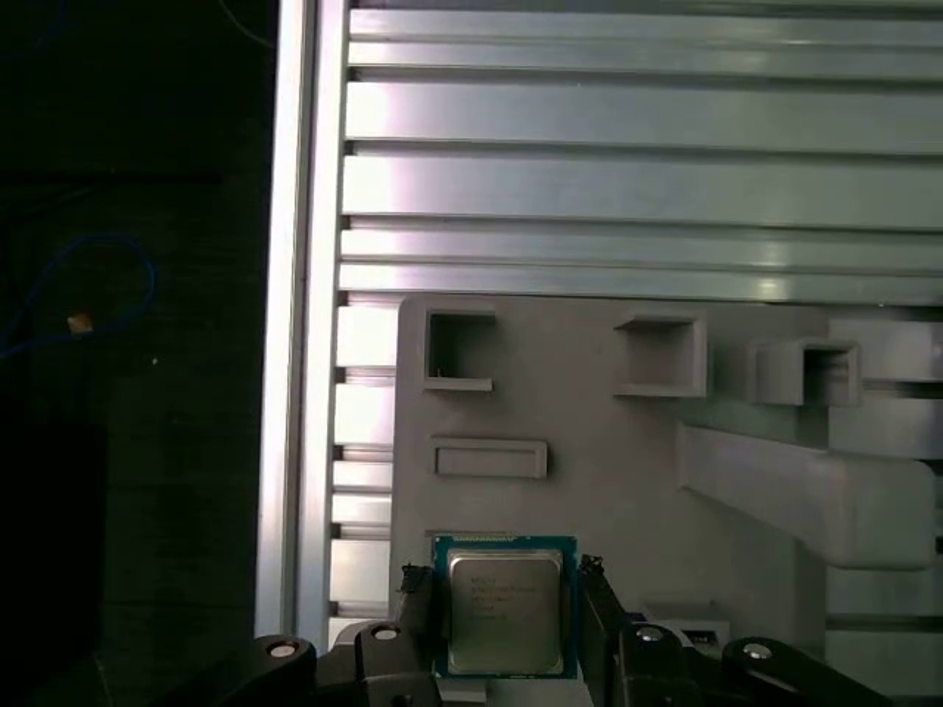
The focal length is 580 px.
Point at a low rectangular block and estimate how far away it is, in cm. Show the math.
Position in the image: (489, 461)
Edge pixels: (434, 457), (546, 459)
Size in the image = sqrt((546 - 434)**2 + (459 - 457)**2) = 112 px
True size ~ 5.4 cm
Depth = focal length * true size / size in the image = 580 * 5.4 / 112 = 28.0 cm
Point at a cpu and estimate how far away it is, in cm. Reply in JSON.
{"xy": [501, 610], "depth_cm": 14.7}
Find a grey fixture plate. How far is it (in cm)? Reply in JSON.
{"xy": [590, 503], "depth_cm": 29.1}
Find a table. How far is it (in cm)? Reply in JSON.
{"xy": [619, 177], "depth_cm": 30.4}
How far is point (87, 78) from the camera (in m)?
1.205
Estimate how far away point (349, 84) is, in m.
0.307
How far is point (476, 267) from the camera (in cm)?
30.3
